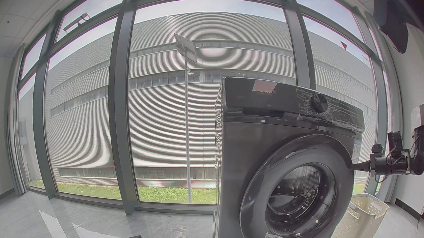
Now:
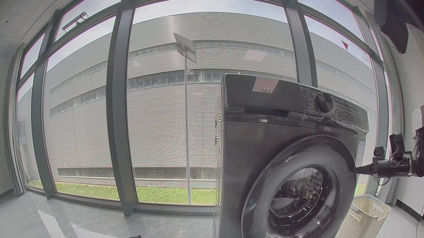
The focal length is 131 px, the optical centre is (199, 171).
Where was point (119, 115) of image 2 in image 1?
[120, 115]
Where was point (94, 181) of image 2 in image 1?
[95, 180]
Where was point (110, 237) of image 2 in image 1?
[111, 237]
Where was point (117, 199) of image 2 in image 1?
[119, 198]
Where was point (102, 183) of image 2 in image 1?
[102, 183]
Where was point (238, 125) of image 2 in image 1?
[237, 126]
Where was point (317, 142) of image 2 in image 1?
[313, 141]
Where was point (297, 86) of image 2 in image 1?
[293, 88]
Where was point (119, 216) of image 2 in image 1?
[120, 215]
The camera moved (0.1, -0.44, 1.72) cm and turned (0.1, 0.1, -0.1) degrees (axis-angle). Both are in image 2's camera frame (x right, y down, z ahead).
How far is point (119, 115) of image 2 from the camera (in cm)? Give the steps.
In image 1: (120, 115)
Lens distortion: too large to triangulate
Estimated depth ≈ 85.4 cm
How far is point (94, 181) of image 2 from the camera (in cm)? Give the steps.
In image 1: (95, 180)
Lens distortion: too large to triangulate
Estimated depth ≈ 113.4 cm
